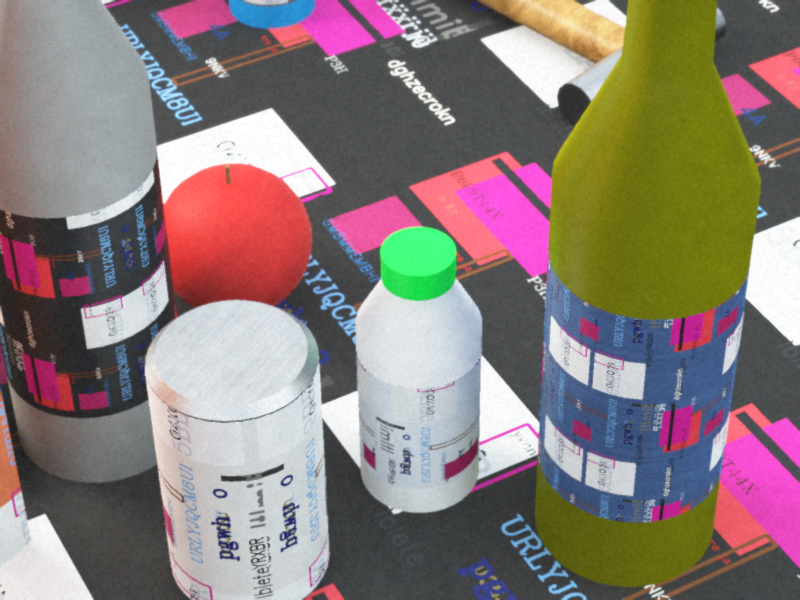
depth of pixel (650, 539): 80.8 centimeters
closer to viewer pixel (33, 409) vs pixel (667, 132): pixel (667, 132)
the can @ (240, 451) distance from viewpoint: 74.7 centimeters
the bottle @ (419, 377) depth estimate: 80.5 centimeters
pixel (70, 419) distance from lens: 84.9 centimeters
